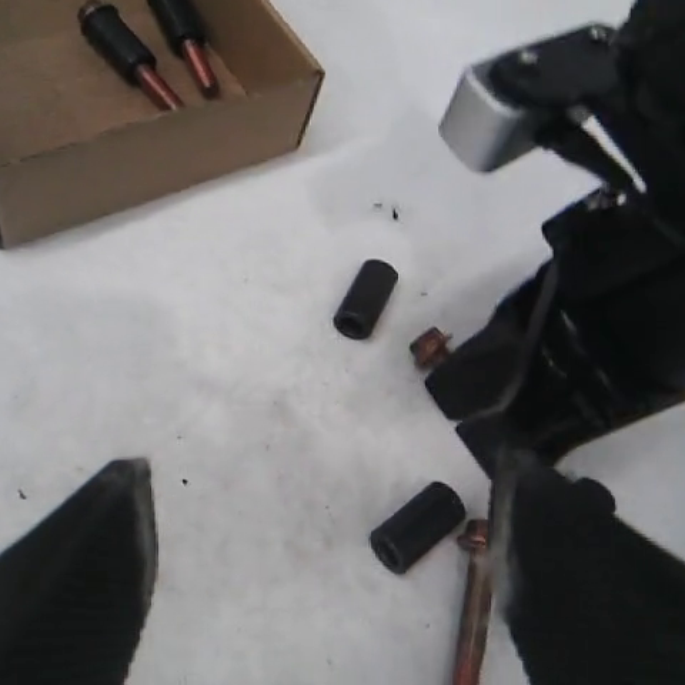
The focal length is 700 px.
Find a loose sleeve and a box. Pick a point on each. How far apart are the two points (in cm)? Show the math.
Loose sleeve: pixel (415, 528), depth ≈ 24.5 cm
Box: pixel (144, 156), depth ≈ 27.7 cm
Gap in the image plane ≈ 17.0 cm
Depth gap = 27.7 − 24.5 = 3.2 cm
Distance = √(gap in the image plane² + depth gap²) = √(17.0² + 3.2²) = 17.3 cm
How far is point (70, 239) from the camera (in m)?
0.29
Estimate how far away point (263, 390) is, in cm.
27.3
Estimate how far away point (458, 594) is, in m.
0.25
